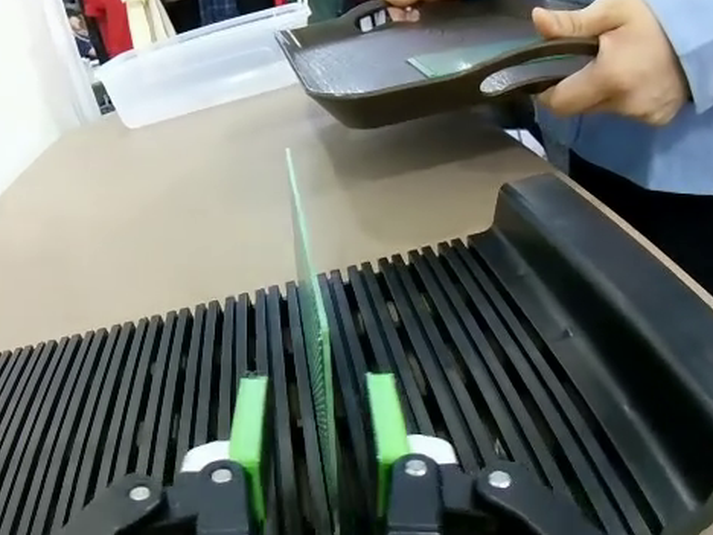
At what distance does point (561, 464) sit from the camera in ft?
0.55

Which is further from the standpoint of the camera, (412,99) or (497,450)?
(412,99)

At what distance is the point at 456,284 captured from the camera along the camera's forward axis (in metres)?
0.27

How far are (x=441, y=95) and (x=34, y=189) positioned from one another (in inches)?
21.24

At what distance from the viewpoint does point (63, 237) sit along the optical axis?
1.460 ft

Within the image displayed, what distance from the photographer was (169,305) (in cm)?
30.3

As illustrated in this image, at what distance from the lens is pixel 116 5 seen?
1.73m

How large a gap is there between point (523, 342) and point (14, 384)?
246 mm

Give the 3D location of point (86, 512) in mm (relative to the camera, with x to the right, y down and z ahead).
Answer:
(-49, 45, 85)

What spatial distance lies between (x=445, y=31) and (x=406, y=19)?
3.59 inches

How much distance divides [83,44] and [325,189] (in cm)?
240.7

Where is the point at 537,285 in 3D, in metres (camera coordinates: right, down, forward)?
(0.081, 0.008, 0.239)

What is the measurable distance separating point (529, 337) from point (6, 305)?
34.9cm

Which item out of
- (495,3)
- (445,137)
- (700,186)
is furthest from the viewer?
(495,3)

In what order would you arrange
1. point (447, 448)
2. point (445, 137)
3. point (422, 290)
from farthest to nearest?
point (445, 137), point (422, 290), point (447, 448)

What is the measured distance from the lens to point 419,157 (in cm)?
42.8

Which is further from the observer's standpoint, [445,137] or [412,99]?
[445,137]

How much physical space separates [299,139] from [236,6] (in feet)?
4.86

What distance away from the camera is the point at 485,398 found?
19.7 cm

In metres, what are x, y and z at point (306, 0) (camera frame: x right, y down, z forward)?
(-0.154, -0.895, 1.698)

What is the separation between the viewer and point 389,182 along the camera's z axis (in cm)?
39.8

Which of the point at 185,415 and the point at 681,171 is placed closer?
the point at 185,415

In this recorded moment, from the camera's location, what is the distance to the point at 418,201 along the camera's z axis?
0.36 metres
